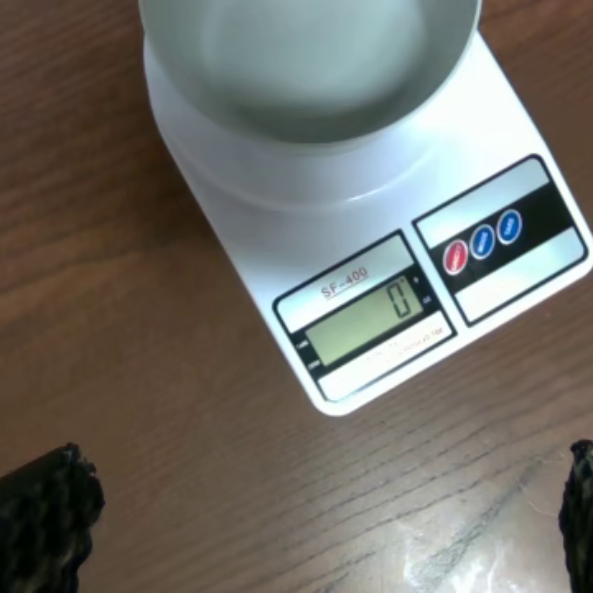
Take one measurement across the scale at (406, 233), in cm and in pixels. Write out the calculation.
Real span ≈ 15.1 cm
Edges: (221, 243), (507, 82)
Span in pixels = sqrt((507 - 221)^2 + (243 - 82)^2) = 328 px
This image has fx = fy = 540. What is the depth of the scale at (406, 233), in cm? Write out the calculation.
Distance from the camera = focal length * real span / span in pixels = 540 * 15.1 / 328 = 24.9 cm
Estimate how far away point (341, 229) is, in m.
0.24
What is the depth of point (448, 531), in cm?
25.6
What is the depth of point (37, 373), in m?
0.26
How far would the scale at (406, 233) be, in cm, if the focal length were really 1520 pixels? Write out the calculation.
Distance from the camera = focal length * real span / span in pixels = 1520 * 15.1 / 328 = 70.0 cm
